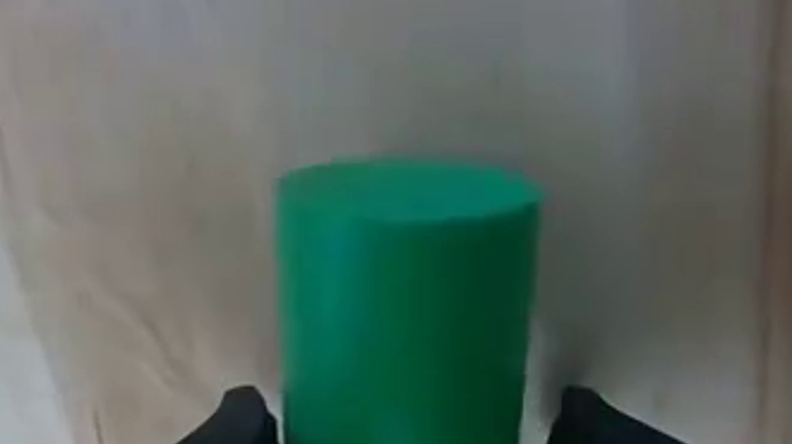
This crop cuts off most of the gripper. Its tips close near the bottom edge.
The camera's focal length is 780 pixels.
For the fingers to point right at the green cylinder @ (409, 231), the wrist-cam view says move up.
